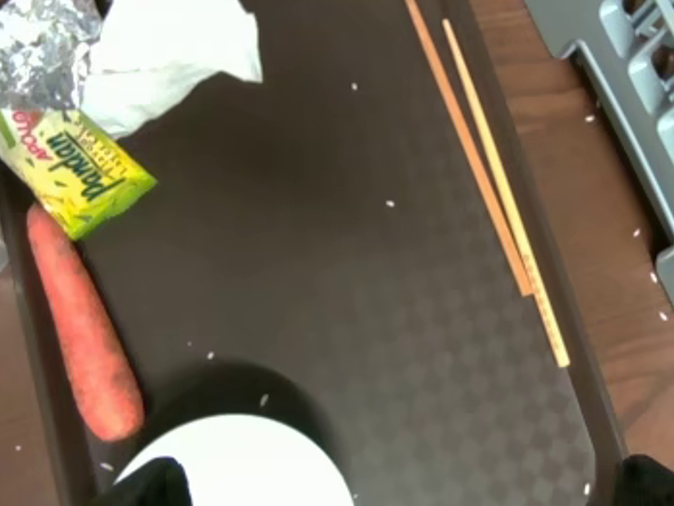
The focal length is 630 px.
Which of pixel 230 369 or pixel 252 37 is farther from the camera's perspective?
pixel 252 37

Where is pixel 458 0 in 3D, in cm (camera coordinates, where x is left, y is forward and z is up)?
(-8.4, 42.6, 17.3)

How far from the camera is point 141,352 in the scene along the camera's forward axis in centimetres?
35.5

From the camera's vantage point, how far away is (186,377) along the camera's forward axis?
0.35m

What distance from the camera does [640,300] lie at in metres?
0.39

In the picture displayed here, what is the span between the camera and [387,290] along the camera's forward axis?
374 millimetres

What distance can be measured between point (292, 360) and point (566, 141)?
23.2 cm

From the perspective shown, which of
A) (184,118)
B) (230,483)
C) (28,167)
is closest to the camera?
(230,483)

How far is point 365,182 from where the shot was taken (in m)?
0.39

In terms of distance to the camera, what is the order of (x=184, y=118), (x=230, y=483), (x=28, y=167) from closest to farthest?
1. (x=230, y=483)
2. (x=28, y=167)
3. (x=184, y=118)

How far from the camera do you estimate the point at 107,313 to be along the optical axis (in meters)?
0.36

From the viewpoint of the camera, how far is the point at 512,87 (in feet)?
1.37

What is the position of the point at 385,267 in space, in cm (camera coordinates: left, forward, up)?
(-3.0, 37.8, -0.9)

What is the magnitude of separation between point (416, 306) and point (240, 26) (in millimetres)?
201

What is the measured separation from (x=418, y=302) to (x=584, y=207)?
13.2 centimetres

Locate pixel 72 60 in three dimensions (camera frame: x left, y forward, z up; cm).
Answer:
(14.7, 36.9, 10.8)

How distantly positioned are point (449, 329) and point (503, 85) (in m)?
0.17

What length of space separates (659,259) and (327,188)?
22.0 cm

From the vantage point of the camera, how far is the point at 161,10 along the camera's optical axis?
1.251ft

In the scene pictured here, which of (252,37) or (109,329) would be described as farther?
(252,37)

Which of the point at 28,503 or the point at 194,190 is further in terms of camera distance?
the point at 194,190

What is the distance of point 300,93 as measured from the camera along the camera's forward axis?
0.40 meters
